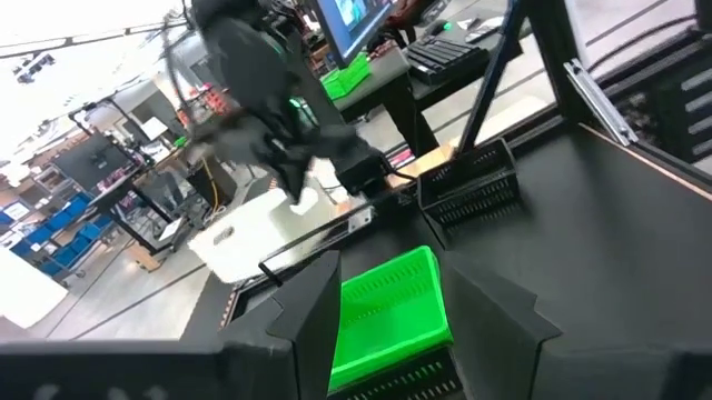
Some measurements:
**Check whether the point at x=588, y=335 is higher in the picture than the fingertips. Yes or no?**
No

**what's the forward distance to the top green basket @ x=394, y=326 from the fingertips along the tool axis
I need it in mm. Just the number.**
230

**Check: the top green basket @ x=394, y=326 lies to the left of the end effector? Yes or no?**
No

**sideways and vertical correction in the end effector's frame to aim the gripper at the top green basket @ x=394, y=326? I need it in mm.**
28 right / 207 down

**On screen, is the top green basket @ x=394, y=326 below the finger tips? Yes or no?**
Yes

